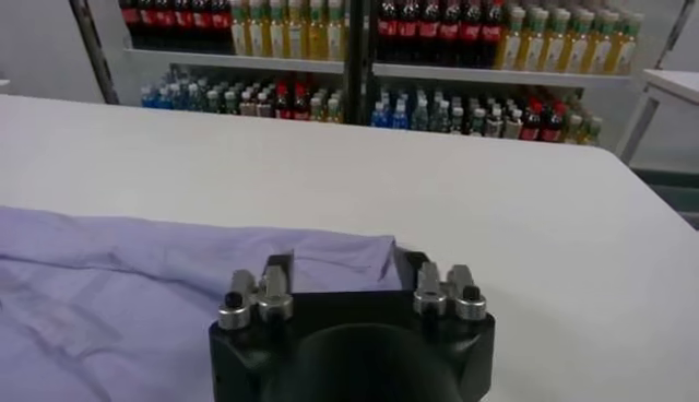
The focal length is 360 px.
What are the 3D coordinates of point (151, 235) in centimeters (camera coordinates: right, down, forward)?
(-21.1, 3.1, 37.5)

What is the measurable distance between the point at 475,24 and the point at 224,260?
123.3 centimetres

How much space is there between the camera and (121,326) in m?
0.284

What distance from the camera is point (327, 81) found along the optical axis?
1.579 metres

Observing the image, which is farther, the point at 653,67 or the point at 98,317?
the point at 653,67

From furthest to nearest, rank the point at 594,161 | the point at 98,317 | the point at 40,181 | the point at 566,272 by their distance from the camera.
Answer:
1. the point at 594,161
2. the point at 40,181
3. the point at 566,272
4. the point at 98,317

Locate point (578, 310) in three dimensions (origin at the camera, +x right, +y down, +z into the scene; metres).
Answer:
(0.193, 0.091, 0.309)

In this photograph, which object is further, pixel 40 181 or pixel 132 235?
pixel 40 181

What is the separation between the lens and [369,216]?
1.353 feet

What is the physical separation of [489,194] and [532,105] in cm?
111.5

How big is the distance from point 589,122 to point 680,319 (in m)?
1.290

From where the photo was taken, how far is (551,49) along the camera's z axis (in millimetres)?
1229

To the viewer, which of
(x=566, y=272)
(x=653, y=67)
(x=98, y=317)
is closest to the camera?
(x=98, y=317)

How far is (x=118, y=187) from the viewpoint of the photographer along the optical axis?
0.451m

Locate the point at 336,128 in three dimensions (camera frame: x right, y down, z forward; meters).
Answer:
(-0.028, -0.130, 0.612)

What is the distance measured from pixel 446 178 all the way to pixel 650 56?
1.158 metres

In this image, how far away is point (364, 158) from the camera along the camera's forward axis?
1.731ft

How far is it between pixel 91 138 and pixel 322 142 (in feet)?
1.194

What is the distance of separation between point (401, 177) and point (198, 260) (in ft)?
0.886

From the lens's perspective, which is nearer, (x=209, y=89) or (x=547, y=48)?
(x=547, y=48)

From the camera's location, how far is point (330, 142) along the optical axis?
1.868 feet

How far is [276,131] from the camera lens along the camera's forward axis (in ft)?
1.955

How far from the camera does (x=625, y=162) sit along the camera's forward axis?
3.940ft
